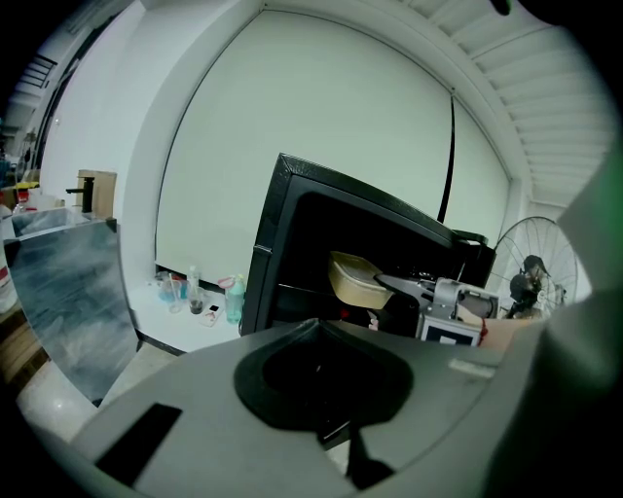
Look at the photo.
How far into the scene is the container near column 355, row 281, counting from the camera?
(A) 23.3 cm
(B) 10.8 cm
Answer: (A) 23.3 cm
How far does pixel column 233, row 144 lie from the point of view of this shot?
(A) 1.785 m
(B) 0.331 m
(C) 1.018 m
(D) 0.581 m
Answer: (D) 0.581 m
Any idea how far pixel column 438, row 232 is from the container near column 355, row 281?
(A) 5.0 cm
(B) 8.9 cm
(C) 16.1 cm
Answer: (C) 16.1 cm
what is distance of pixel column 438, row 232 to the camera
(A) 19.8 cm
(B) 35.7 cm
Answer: (A) 19.8 cm
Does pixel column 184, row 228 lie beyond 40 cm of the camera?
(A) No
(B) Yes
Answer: (B) Yes
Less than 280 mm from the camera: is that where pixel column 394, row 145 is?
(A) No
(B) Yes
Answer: (A) No
